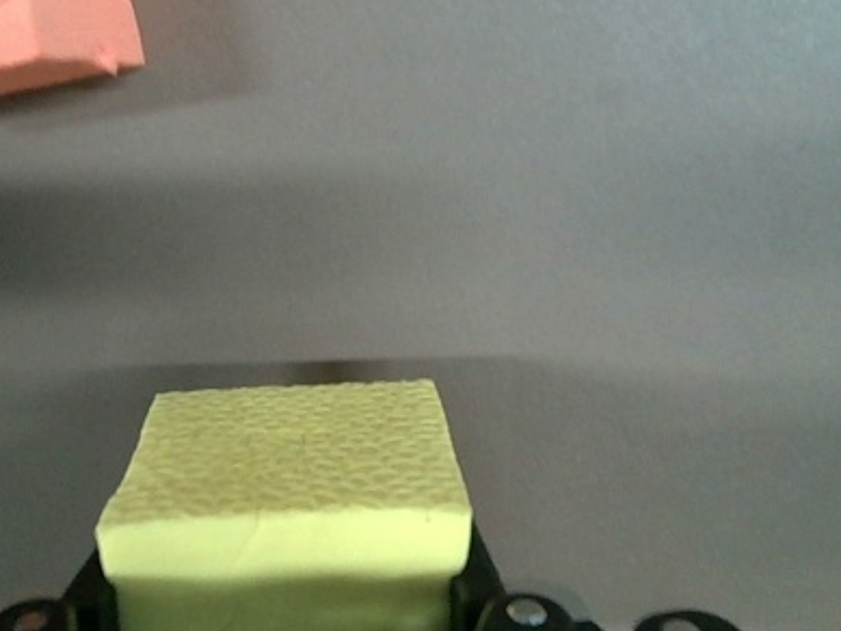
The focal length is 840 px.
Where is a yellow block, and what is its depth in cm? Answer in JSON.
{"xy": [284, 526], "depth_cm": 12.2}
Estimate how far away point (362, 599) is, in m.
0.124
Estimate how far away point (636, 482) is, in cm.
21.2
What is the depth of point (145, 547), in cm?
12.3
